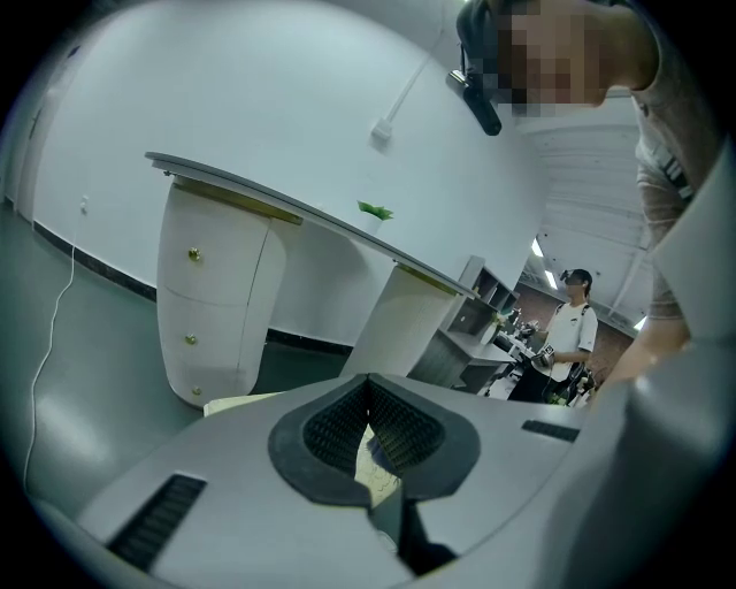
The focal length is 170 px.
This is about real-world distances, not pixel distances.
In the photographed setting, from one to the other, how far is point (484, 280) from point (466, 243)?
13.00 inches

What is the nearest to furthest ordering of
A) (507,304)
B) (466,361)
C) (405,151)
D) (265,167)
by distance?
(265,167), (405,151), (466,361), (507,304)

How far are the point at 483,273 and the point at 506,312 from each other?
2.255 feet

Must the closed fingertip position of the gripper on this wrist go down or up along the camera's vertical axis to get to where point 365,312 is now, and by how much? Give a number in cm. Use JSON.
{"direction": "down", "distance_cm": 6.0}

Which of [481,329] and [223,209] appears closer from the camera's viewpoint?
[223,209]

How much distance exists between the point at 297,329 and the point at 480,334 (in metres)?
1.571

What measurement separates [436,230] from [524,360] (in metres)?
4.138

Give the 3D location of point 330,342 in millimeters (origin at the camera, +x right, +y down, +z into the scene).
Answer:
(-236, 309, 1076)

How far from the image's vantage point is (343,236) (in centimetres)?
85.0

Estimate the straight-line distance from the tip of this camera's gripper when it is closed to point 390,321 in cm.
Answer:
56.1

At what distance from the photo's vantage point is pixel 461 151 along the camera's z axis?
84.7 cm

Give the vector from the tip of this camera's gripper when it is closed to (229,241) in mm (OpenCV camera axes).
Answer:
(-290, -162, 183)

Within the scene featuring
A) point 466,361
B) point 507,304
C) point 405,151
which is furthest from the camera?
point 507,304

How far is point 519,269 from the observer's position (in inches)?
59.85

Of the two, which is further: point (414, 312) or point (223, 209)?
point (414, 312)

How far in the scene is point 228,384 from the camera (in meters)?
0.449

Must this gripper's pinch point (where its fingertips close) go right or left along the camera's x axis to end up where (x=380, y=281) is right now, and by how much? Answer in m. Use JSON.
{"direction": "right", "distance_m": 0.065}

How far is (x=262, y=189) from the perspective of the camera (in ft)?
0.742

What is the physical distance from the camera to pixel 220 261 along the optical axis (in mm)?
299

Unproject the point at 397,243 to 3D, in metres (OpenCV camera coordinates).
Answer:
(0.168, -0.288, 0.957)

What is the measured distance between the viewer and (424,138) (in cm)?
76.1

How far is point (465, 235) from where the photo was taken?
42.93 inches

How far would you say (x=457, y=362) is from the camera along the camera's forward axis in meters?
1.070

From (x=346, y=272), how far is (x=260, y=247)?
592 millimetres

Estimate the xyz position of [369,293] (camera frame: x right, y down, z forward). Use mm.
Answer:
(12, -1, 1028)

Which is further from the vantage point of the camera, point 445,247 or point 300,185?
point 445,247

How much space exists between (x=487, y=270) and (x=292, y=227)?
1268 millimetres
